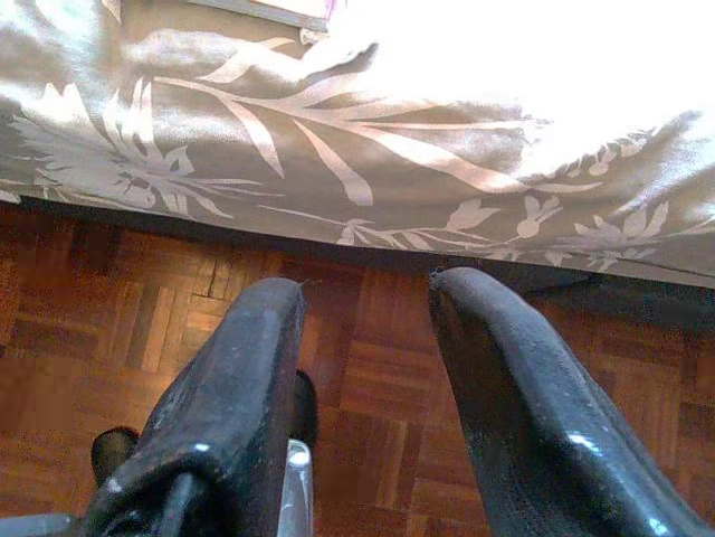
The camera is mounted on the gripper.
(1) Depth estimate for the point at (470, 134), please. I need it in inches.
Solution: 11.9 inches
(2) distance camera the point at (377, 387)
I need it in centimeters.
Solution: 71.3 centimeters
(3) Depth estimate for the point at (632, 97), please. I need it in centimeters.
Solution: 30.2 centimeters
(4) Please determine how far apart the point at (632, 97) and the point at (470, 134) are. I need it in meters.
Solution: 0.113 meters
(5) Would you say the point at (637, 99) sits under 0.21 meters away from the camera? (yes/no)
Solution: no
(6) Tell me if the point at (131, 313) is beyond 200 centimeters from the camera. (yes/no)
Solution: no
